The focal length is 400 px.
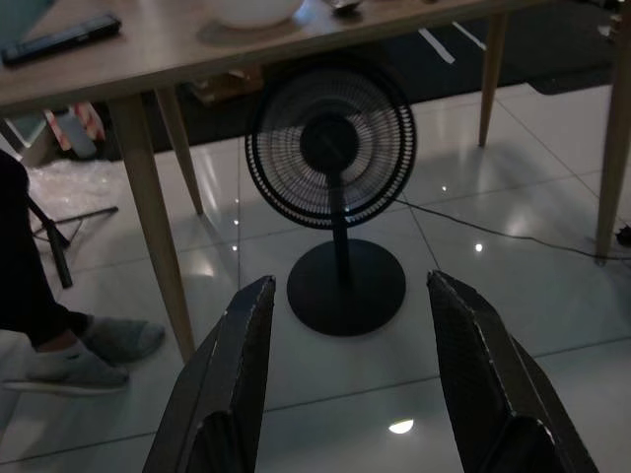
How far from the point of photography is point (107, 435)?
878 mm

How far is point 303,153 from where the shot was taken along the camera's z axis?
750mm

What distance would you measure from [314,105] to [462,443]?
0.697 m

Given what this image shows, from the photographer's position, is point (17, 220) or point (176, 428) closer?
point (176, 428)

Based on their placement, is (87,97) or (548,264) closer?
(87,97)

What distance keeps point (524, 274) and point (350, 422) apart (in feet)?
1.893

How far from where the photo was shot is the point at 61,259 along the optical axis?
122.0 cm

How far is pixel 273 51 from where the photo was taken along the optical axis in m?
0.473

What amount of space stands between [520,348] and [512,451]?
1.8cm

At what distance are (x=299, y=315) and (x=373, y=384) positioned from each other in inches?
9.75

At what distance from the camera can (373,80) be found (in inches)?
27.88

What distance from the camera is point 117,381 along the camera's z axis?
0.937 meters

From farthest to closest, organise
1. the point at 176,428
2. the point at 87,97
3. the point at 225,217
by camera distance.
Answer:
the point at 225,217 → the point at 87,97 → the point at 176,428

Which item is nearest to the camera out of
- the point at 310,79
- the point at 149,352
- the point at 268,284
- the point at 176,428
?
the point at 176,428

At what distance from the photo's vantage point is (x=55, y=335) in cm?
84.9

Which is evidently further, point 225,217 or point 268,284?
point 225,217

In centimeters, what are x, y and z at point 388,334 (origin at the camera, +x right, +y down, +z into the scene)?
(16.3, 23.5, 95.4)

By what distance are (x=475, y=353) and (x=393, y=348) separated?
2.926ft

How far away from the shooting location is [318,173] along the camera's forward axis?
77.6 cm

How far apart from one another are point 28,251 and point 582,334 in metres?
1.192

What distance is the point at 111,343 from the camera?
969mm

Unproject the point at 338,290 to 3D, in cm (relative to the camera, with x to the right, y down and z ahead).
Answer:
(4.8, 14.0, 103.7)

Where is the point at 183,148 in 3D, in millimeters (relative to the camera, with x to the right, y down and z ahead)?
(-383, -246, 1127)
